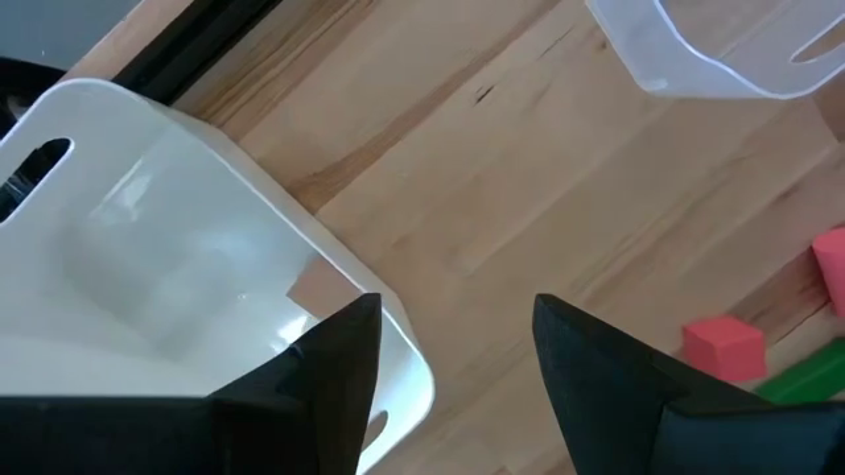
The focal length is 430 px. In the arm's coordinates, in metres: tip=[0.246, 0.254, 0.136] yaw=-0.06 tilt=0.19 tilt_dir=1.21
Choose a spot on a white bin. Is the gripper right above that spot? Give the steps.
White bin: pixel (631, 24)
Spot straight below the gripper: (429, 232)
Gap right in the image ≈ 0.114 m
Gap up in the image ≈ 0.118 m
Image right, in the arm's axes = (cos(yaw), sin(yaw)) = (cos(-0.06), sin(-0.06)) = (0.998, -0.060)
Image up, in the arm's axes = (-sin(yaw), cos(yaw)) = (0.060, 0.998)
Move = gap right * image right + gap up * image up = 0.114 * (0.998, -0.060) + 0.118 * (0.060, 0.998) = (0.121, 0.111) m
Goal = tip + move = (0.246, 0.254) + (0.121, 0.111) = (0.367, 0.365) m
Length of the move = sqrt(0.121^2 + 0.111^2) = 0.164 m
Lined up (within 0.02 m)? 0.164 >= 0.02, so no
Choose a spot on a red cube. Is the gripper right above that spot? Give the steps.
Red cube: pixel (722, 342)
Spot straight below the gripper: (429, 232)
Gap right in the image ≈ 0.178 m
Gap up in the image ≈ -0.066 m
Image right, in the arm's axes = (cos(yaw), sin(yaw)) = (cos(-0.06), sin(-0.06)) = (0.998, -0.060)
Image up, in the arm's axes = (-sin(yaw), cos(yaw)) = (0.060, 0.998)
Move = gap right * image right + gap up * image up = 0.178 * (0.998, -0.060) + (-0.066) * (0.060, 0.998) = (0.174, -0.077) m
Goal = tip + move = (0.246, 0.254) + (0.174, -0.077) = (0.420, 0.177) m
Length of the move = sqrt(0.174^2 + (-0.077)^2) = 0.190 m
Lined up (within 0.02 m)? 0.190 >= 0.02, so no
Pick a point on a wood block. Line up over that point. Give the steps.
Wood block: pixel (324, 290)
Spot straight below the gripper: (429, 232)
Gap right in the image ≈ -0.059 m
Gap up in the image ≈ -0.029 m
Image right, in the arm's axes = (cos(yaw), sin(yaw)) = (cos(-0.06), sin(-0.06)) = (0.998, -0.060)
Image up, in the arm's axes = (-sin(yaw), cos(yaw)) = (0.060, 0.998)
Move = gap right * image right + gap up * image up = -0.059 * (0.998, -0.060) + (-0.029) * (0.060, 0.998) = (-0.061, -0.025) m
Goal = tip + move = (0.246, 0.254) + (-0.061, -0.025) = (0.185, 0.229) m
Length of the move = sqrt((-0.061)^2 + (-0.025)^2) = 0.066 m
Lined up to begin with (within 0.02 m)? 0.066 >= 0.02, so no
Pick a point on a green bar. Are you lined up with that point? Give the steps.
Green bar: pixel (811, 381)
Spot straight below the gripper: (429, 232)
Gap right in the image ≈ 0.255 m
Gap up in the image ≈ -0.102 m
Image right, in the arm's axes = (cos(yaw), sin(yaw)) = (cos(-0.06), sin(-0.06)) = (0.998, -0.060)
Image up, in the arm's axes = (-sin(yaw), cos(yaw)) = (0.060, 0.998)
Move = gap right * image right + gap up * image up = 0.255 * (0.998, -0.060) + (-0.102) * (0.060, 0.998) = (0.248, -0.117) m
Goal = tip + move = (0.246, 0.254) + (0.248, -0.117) = (0.494, 0.137) m
Length of the move = sqrt(0.248^2 + (-0.117)^2) = 0.274 m
Lined up (within 0.02 m)? 0.274 >= 0.02, so no
